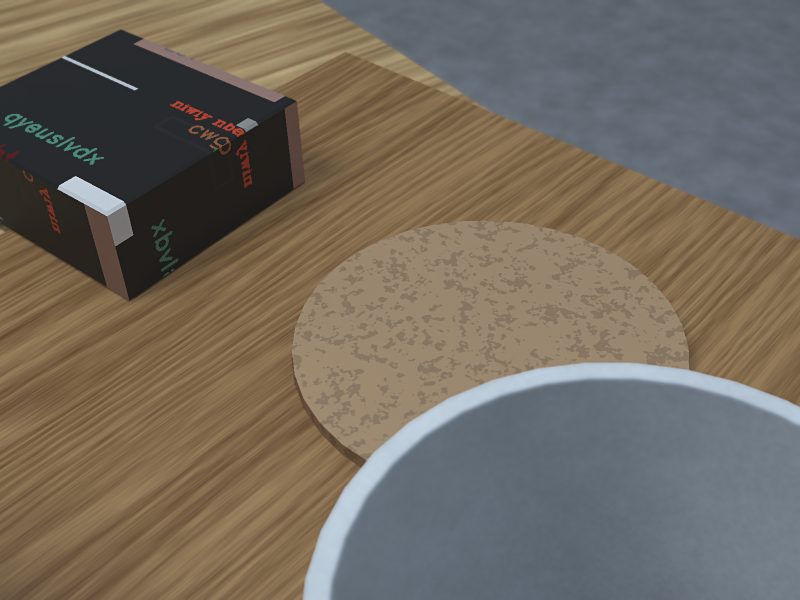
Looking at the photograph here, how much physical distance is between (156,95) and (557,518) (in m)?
0.209

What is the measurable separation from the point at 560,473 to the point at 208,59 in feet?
0.964

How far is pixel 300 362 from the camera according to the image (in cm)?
26.0

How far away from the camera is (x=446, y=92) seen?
1.229 ft

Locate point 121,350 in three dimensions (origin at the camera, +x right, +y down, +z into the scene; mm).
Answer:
(-74, 13, 271)

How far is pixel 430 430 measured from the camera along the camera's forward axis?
133mm

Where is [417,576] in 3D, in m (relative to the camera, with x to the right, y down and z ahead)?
(0.002, 0.039, 0.143)

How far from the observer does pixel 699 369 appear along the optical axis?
0.261 m

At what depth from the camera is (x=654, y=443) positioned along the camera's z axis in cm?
14.5

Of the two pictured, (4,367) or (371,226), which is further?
(371,226)

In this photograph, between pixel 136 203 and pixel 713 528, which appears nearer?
pixel 713 528

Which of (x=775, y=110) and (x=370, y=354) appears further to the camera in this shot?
(x=775, y=110)

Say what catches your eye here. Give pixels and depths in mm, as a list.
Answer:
- box (139, 158): 285 mm

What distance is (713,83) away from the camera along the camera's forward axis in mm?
1943

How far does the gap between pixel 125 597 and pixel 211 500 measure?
1.14 inches

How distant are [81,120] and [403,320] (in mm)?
116

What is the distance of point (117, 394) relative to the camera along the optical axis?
0.259 m

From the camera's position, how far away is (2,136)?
0.971 ft
